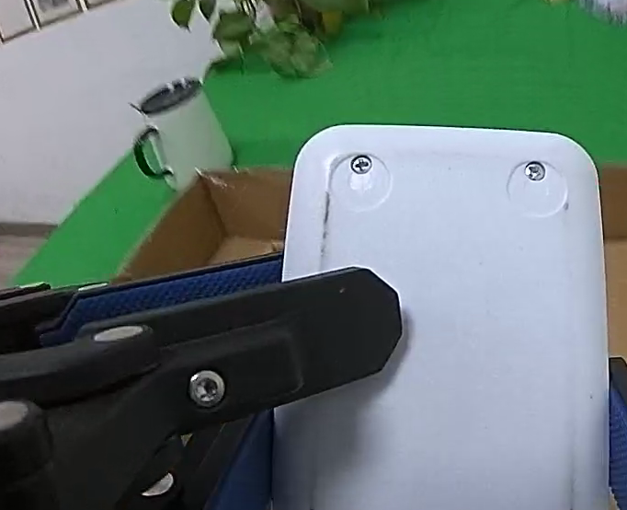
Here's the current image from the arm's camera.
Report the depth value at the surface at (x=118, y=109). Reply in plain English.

The distance between the camera and the surface at (x=118, y=109) comes out to 165.2 centimeters.

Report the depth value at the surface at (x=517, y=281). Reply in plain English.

The distance between the camera and the surface at (x=517, y=281) comes out to 9.6 centimeters.

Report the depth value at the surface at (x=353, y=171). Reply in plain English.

The distance between the camera and the surface at (x=353, y=171) comes out to 10.7 centimeters.

